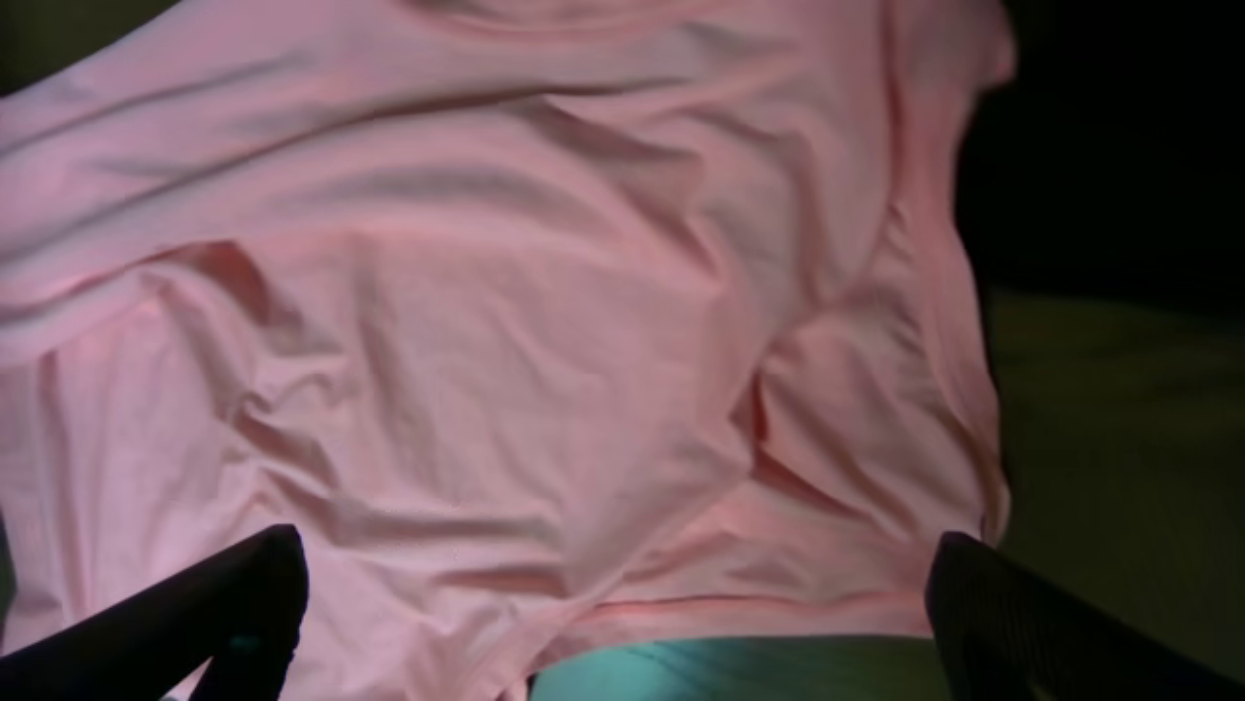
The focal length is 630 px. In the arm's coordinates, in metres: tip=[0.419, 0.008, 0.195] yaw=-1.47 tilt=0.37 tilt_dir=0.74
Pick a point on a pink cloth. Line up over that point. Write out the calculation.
Pink cloth: pixel (487, 289)
Spot straight below the gripper: (717, 365)
Gap right in the image ~ -0.115 m
Gap up in the image ~ 0.033 m
Image right, in the arm's axes = (cos(yaw), sin(yaw)) = (cos(-1.47), sin(-1.47)) = (0.101, -0.995)
Image up, in the arm's axes = (-sin(yaw), cos(yaw)) = (0.995, 0.101)
Move = gap right * image right + gap up * image up = -0.115 * (0.101, -0.995) + 0.033 * (0.995, 0.101) = (0.021, 0.118) m
Target = tip + move = (0.419, 0.008) + (0.021, 0.118) = (0.440, 0.126) m
Distance to move = sqrt(0.021**2 + 0.118**2) = 0.120 m
Lined up to begin with (within 0.02 m)? 0.120 >= 0.02, so no
